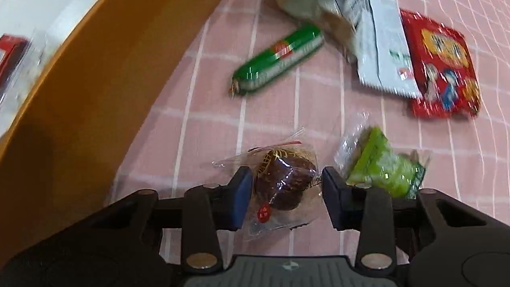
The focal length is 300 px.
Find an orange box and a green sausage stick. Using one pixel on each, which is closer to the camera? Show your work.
Orange box: at (137, 28), depth ~ 10.9 cm
Green sausage stick: at (277, 60), depth ~ 20.0 cm
Depths: 10.9 < 20.0
Answer: orange box
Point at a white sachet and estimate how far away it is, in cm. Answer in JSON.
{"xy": [385, 45], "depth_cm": 25.2}
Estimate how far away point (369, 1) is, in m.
0.27
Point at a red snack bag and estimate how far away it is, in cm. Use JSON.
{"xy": [441, 64], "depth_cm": 25.3}
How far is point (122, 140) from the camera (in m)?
0.15
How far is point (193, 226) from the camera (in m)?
0.07
